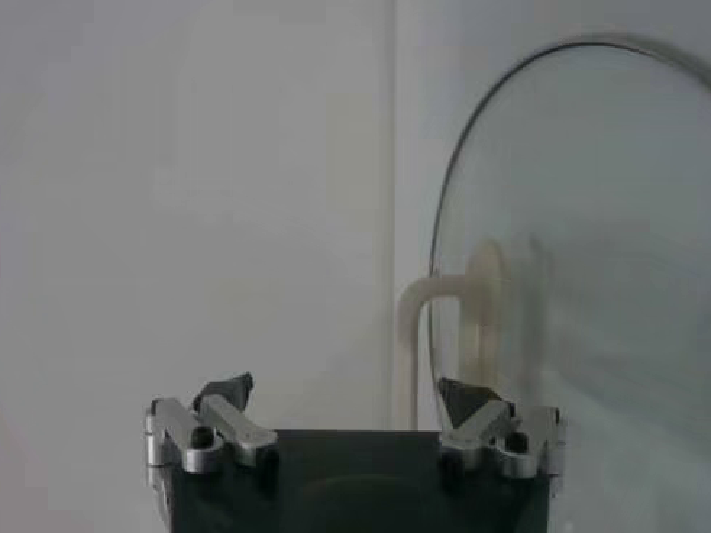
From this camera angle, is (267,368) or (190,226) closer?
(190,226)

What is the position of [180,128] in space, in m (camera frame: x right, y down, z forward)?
(-0.161, -0.127, 0.429)

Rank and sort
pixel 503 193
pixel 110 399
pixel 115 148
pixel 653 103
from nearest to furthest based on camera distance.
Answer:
1. pixel 653 103
2. pixel 503 193
3. pixel 115 148
4. pixel 110 399

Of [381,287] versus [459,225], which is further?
[381,287]

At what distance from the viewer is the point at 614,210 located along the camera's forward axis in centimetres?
18.2

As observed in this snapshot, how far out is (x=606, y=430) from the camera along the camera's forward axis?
0.19m

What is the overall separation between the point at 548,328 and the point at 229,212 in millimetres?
321

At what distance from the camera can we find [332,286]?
49.1cm

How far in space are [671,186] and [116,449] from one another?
539 millimetres

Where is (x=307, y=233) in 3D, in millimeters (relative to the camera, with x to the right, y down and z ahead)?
(-48, -32, 473)

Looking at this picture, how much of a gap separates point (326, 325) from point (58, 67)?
34.2cm

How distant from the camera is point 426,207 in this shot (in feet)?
1.24

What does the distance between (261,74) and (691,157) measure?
1.201 ft

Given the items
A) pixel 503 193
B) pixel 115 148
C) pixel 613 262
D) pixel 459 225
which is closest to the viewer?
pixel 613 262

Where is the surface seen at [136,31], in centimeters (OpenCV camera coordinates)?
(-19.1, -20.5, 40.3)

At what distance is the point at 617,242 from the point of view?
0.18 metres

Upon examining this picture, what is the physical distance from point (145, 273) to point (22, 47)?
219 mm

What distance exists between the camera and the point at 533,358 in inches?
9.51

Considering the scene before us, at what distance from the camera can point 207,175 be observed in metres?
0.44

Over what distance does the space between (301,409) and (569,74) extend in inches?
16.62

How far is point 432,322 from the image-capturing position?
1.210ft

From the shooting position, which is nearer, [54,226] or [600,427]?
[600,427]

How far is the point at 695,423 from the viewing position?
6.10 inches
